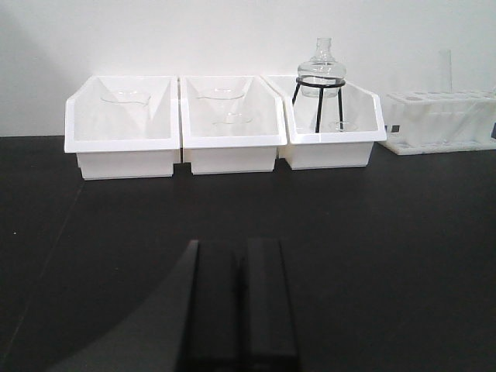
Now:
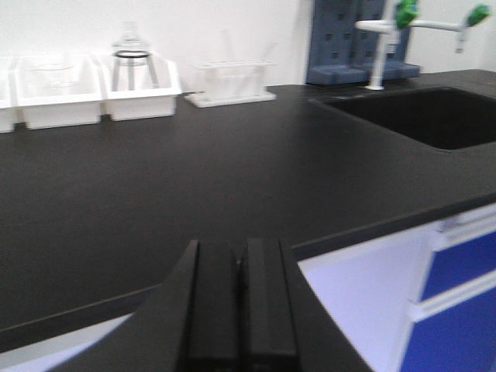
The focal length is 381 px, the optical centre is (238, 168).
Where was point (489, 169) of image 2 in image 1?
out of view
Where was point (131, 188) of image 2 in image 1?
[368, 331]
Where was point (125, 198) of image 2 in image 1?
[368, 361]
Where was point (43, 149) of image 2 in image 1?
[214, 214]
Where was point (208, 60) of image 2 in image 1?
[400, 86]
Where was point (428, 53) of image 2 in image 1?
out of view
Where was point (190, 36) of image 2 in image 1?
[383, 56]
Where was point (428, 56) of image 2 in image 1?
out of view
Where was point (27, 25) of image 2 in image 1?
[197, 39]
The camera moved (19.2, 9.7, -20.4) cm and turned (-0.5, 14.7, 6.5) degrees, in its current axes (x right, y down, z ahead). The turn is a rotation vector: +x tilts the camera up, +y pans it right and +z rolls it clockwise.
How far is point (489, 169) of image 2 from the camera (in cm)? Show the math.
In image 1: out of view, so can't triangulate
Depth ≈ 64.8 cm
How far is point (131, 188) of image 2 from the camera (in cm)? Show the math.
In image 1: (368, 331)
Lens distortion: small
With the camera's turn undone = (368, 331) rotated by (0.5, -14.7, -6.5) degrees = (282, 309)
Shift in x = 282 - 131 = 151 px
Pixels from centre = 282 - 238 = 44 px
Depth = (focal length · move right - pixels from centre · move ahead) / shift = (381 · 19.2 - 44 · (-20.4)) / 151 = (7315.2 - (-897.6)) / 151 = 8212.8 / 151 = 54.4 cm
